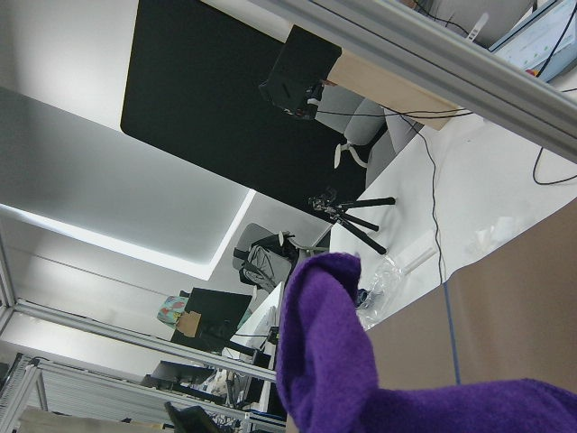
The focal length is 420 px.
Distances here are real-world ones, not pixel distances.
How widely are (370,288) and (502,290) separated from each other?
1.857 ft

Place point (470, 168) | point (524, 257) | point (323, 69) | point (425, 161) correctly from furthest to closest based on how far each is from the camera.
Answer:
point (425, 161)
point (323, 69)
point (470, 168)
point (524, 257)

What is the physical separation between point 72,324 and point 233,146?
1.980m

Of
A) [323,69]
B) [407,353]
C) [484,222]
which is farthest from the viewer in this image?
[323,69]

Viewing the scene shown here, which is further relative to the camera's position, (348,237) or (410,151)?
(348,237)

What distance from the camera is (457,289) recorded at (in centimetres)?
81.9

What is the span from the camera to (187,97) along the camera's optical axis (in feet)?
9.279

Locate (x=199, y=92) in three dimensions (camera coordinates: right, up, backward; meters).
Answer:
(-0.600, 0.819, -2.784)

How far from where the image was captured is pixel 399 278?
120.7 cm

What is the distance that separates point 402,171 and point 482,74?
0.986 metres

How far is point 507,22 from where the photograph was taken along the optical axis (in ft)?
3.993

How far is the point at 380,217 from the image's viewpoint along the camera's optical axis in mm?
1475

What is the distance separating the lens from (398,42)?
45.8cm

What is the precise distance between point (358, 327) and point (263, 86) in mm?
1200

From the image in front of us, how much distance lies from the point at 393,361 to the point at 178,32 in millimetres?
2324

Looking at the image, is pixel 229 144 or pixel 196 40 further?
pixel 229 144

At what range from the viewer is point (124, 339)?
1300mm

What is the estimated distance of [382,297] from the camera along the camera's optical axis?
122.7 centimetres

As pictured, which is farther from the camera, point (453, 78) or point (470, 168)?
point (470, 168)

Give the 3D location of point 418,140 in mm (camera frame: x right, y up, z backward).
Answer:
(437, 253, -1412)

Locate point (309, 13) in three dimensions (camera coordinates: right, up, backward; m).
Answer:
(0.021, 0.214, -0.444)

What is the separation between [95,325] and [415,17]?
1248 millimetres

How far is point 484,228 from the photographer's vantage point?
95.6cm
